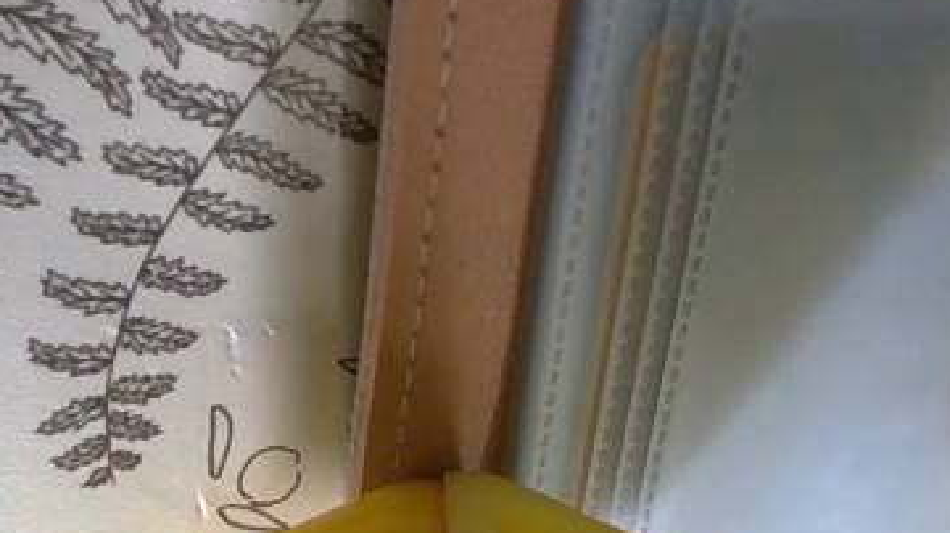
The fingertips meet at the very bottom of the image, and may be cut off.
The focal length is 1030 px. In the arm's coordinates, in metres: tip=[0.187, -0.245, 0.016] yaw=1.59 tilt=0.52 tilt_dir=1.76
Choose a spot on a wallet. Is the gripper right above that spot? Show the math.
Wallet: pixel (777, 191)
Where the gripper would land: (429, 508)
Error right in the image ≈ 0.036 m
Error up in the image ≈ 0.025 m
Image right, in the arm's axes = (cos(yaw), sin(yaw)) = (cos(1.59), sin(1.59)) = (-0.019, 1.000)
Image up, in the arm's axes = (-sin(yaw), cos(yaw)) = (-1.000, -0.019)
Move = error right * image right + error up * image up = 0.036 * (-0.019, 1.000) + 0.025 * (-1.000, -0.019) = (-0.026, 0.036) m
New position = tip + move = (0.187, -0.245) + (-0.026, 0.036) = (0.161, -0.209) m
Distance to move = sqrt((-0.026)^2 + 0.036^2) = 0.044 m
Lined up (within 0.02 m)? 0.044 >= 0.02, so no
